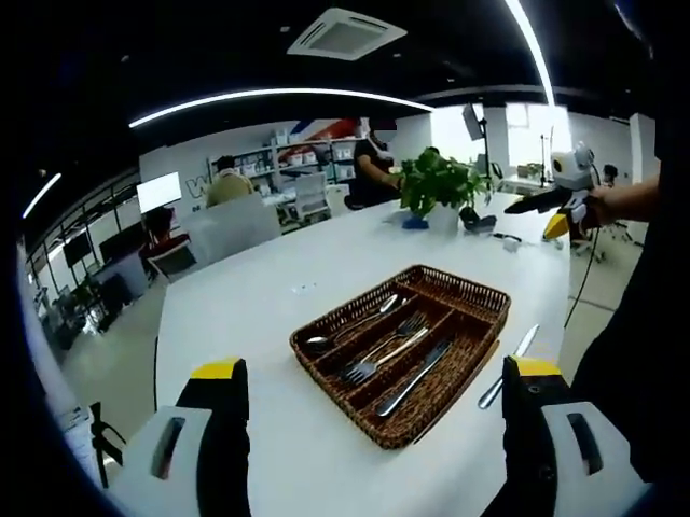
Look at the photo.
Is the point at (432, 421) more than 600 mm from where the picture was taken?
No
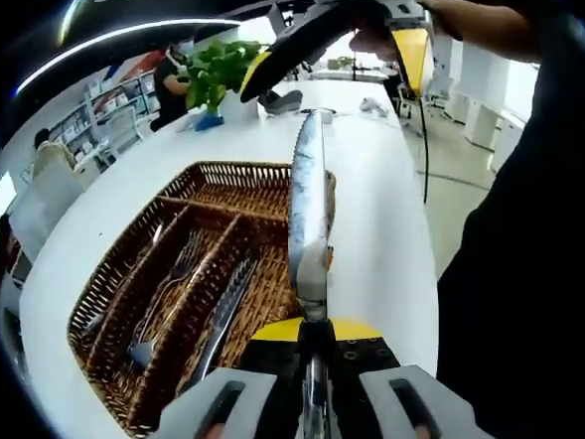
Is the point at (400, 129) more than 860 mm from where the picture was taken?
No
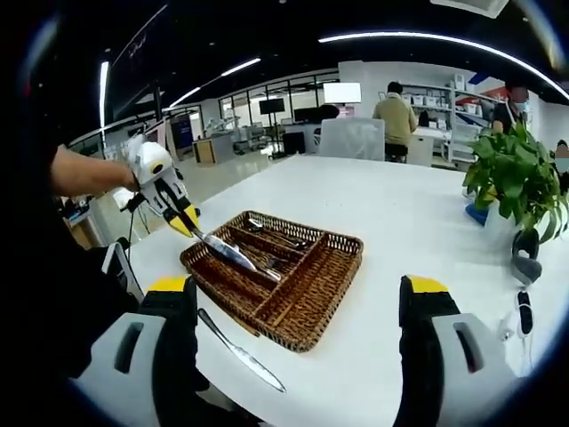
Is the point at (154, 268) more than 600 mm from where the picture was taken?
No
